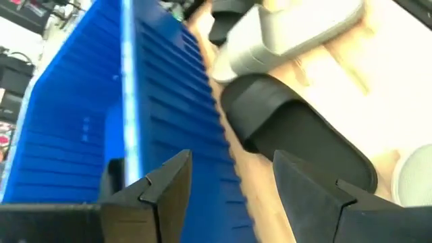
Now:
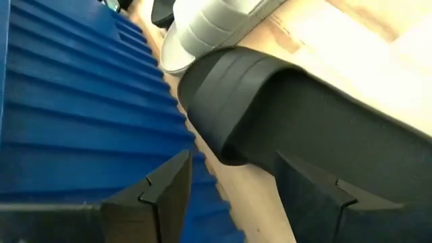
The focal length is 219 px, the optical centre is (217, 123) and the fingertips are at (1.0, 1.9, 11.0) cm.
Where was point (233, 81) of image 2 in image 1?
[260, 100]
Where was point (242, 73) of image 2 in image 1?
[267, 97]
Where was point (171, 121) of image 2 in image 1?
[209, 115]
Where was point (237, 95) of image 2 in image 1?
[261, 110]
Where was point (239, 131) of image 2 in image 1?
[258, 132]
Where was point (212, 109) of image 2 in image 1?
[243, 114]
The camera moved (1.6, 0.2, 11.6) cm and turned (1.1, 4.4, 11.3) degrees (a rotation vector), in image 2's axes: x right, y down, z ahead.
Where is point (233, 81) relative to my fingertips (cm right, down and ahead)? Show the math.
Match in image 1: (260, 100)
Lens distortion: small
Without the rotation = (260, 100) rotated by (-1.1, -4.4, -11.3) degrees = (238, 98)
Shift in y = 98 - 81 = 17 px
Pixels from centre = 98 - 123 = -25 px
Depth = (focal length * move down - pixels from centre * move ahead) / shift = (219 * 0.2 - (-25) * 11.6) / 17 = (43.8 - (-290)) / 17 = 333.8 / 17 = 19.6 cm
Right of the camera = (x - centre x) * depth / focal length = (233 - 217) * 19.6 / 219 = 1.4 cm
Down from the camera = (y - centre y) * depth / focal length = (81 - 123) * 19.6 / 219 = -3.8 cm
From the fingertips = (right, down, depth) - fingertips = (1.4, -3.8, 19.6) - (1.0, 1.9, 11.0) = (0.4, -5.7, 8.6) cm
Would closing now pinch that exact spot? no
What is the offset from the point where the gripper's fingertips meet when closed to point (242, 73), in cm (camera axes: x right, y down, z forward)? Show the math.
Match in image 1: (267, 97)
Lens distortion: small
Without the rotation = (267, 97) rotated by (-1.1, -4.4, -11.3) degrees = (244, 94)
Shift in y = 94 - 73 = 21 px
Pixels from centre = 94 - 123 = -29 px
Depth = (focal length * move down - pixels from centre * move ahead) / shift = (219 * 0.2 - (-29) * 11.6) / 21 = (43.8 - (-336.4)) / 21 = 380.2 / 21 = 18.1 cm
Right of the camera = (x - centre x) * depth / focal length = (242 - 217) * 18.1 / 219 = 2.1 cm
Down from the camera = (y - centre y) * depth / focal length = (73 - 123) * 18.1 / 219 = -4.1 cm
From the fingertips = (right, down, depth) - fingertips = (2.1, -4.1, 18.1) - (1.0, 1.9, 11.0) = (1.1, -6.0, 7.1) cm
Would closing now pinch that exact spot? no
